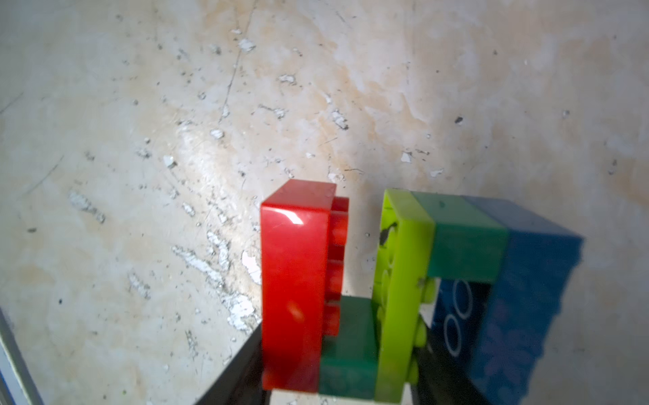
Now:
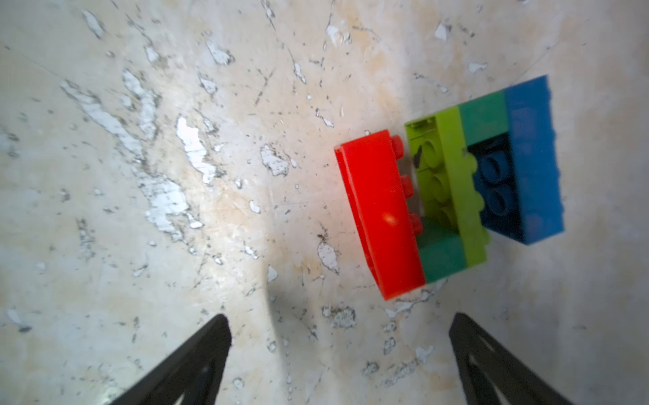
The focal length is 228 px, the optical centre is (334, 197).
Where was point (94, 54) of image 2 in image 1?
[186, 227]
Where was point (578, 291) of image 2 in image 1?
[568, 314]
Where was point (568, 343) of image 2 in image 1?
[574, 361]
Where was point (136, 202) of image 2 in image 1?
[218, 313]
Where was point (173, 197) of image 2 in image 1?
[241, 305]
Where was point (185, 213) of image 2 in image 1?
[250, 314]
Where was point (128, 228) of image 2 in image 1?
[215, 332]
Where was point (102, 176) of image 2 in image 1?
[196, 300]
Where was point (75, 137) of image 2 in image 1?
[179, 280]
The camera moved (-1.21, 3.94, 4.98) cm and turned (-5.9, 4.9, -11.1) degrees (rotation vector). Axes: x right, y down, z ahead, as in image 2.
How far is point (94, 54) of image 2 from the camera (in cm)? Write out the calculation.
In image 1: (186, 227)
Lens distortion: small, but non-square pixels can throw off triangulation
Depth ≈ 9.7 cm
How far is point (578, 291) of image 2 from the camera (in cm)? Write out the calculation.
In image 1: (568, 314)
Lens distortion: small
Without the rotation = (568, 314) rotated by (5.9, -4.9, 11.1) degrees = (500, 314)
Parallax in x = 500 - 578 = -78 px
Pixels from centre = 500 - 334 = 166 px
Depth = (focal length * move right - pixels from centre * move ahead) / parallax = (228 * (-1.21) - 166 * 4.98) / (-78) = (-275.88 - 826.68) / (-78) = -1102.56 / (-78) = 14.1 cm
